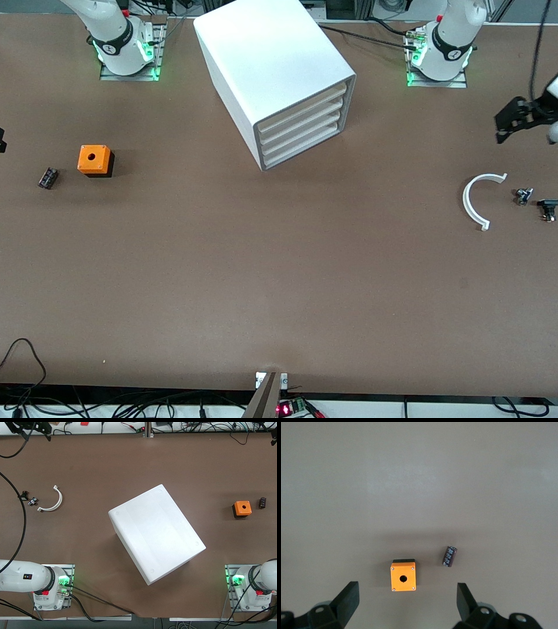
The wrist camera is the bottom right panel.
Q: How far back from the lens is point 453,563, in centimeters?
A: 55.7 cm.
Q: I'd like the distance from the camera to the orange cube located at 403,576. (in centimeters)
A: 50.6 cm.
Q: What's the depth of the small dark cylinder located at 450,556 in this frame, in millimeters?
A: 526 mm.
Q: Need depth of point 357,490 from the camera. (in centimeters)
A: 51.1 cm.
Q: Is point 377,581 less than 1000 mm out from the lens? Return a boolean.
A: True
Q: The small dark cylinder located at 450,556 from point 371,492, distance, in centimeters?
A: 31.5 cm.
